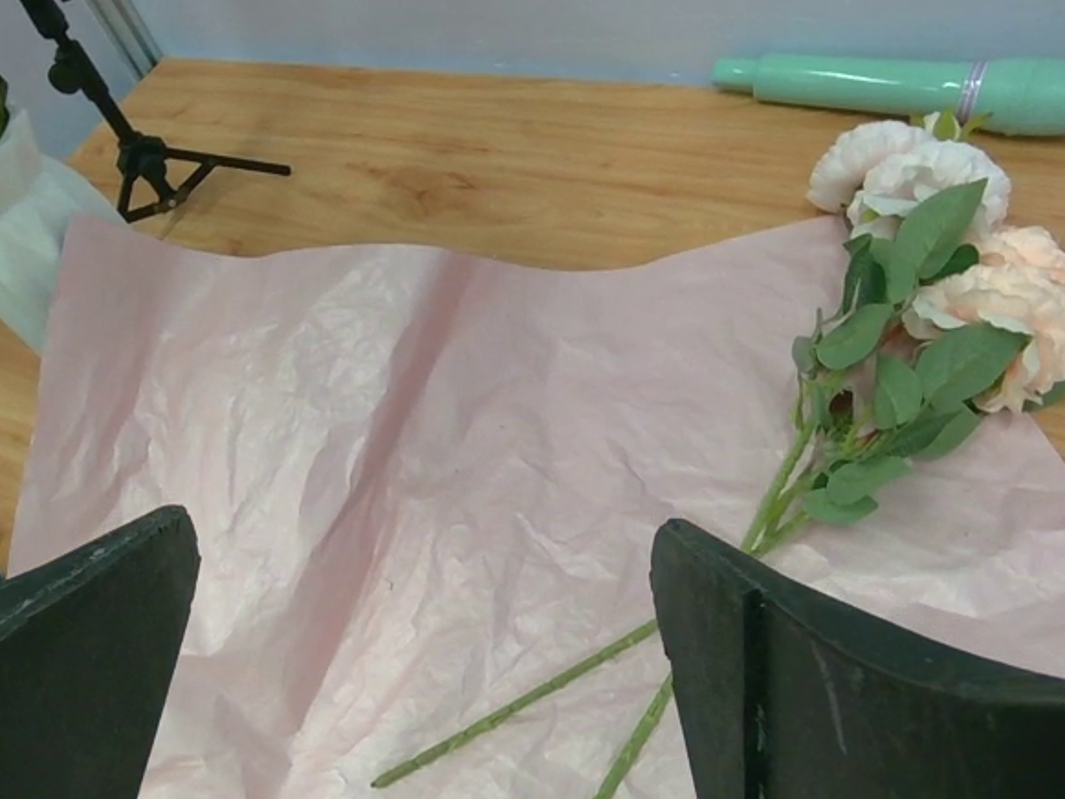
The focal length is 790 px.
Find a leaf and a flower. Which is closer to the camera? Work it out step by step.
Leaf: at (965, 361), depth ≈ 36.7 cm
Flower: at (873, 142), depth ≈ 45.1 cm
Depths: 36.7 < 45.1
Closer to the camera: leaf
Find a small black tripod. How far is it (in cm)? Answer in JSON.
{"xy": [74, 74], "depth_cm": 57.5}
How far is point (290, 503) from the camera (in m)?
0.39
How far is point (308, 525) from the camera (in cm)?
39.3
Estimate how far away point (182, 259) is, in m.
0.41
